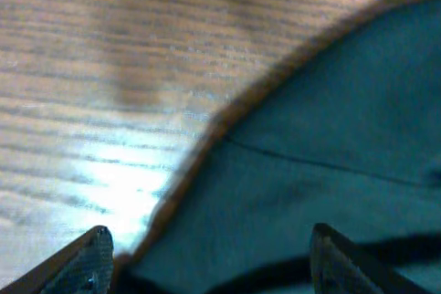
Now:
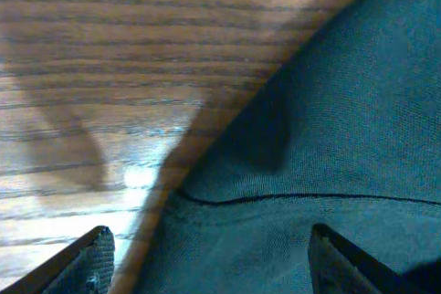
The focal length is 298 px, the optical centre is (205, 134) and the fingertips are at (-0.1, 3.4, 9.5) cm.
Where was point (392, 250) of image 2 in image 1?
[367, 218]
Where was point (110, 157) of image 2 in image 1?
[179, 109]
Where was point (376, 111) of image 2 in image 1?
[363, 105]
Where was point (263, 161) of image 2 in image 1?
[284, 128]
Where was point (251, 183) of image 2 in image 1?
[273, 141]
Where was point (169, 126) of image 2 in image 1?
[222, 94]
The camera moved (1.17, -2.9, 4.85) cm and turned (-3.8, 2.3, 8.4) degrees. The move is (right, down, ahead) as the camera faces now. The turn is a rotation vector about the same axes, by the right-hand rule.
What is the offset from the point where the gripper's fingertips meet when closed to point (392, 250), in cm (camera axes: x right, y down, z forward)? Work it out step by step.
Same point in image 1: (367, 218)
Lens distortion: small
Without the rotation = (367, 218) rotated by (3.8, -2.3, -8.4) degrees = (358, 173)
Disparity in y = 173 - 250 = -77 px
Pixels from centre = 173 - 134 = 39 px
Depth = (focal length * move down - pixels from centre * move ahead) / disparity = (298 * (-2.9) - 39 * 4.85) / (-77) = (-864.2 - 189.15) / (-77) = -1053.35 / (-77) = 13.7 cm
Right of the camera ~ 8.8 cm
Down from the camera ~ 5.4 cm
Offset = (right, down, depth) - fingertips = (8.8, 5.4, 13.7) - (-0.1, 3.4, 9.5) = (8.9, 2.0, 4.2) cm
Would closing now pinch that exact spot? no
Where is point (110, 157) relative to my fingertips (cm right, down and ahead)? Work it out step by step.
Same point in image 1: (179, 109)
Lens distortion: small
Without the rotation = (179, 109) rotated by (3.8, -2.3, -8.4) degrees = (162, 94)
Disparity in y = 94 - 157 = -63 px
Pixels from centre = 94 - 134 = -40 px
Depth = (focal length * move down - pixels from centre * move ahead) / disparity = (298 * (-2.9) - (-40) * 4.85) / (-63) = (-864.2 - (-194)) / (-63) = -670.2 / (-63) = 10.6 cm
Right of the camera = (x - centre x) * depth / focal length = (110 - 205) * 10.6 / 298 = -3.4 cm
Down from the camera = (y - centre y) * depth / focal length = (157 - 134) * 10.6 / 298 = 0.8 cm
Offset = (right, down, depth) - fingertips = (-3.4, 0.8, 10.6) - (-0.1, 3.4, 9.5) = (-3.3, -2.6, 1.1) cm
Would closing now pinch that exact spot? no
